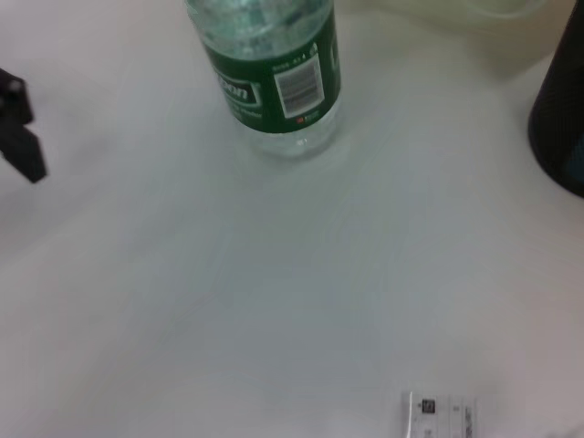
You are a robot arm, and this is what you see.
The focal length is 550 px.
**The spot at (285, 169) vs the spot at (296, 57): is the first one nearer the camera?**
no

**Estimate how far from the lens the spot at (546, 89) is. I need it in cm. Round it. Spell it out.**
twenty-five centimetres

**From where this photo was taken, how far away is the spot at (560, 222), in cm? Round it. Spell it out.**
twenty-six centimetres

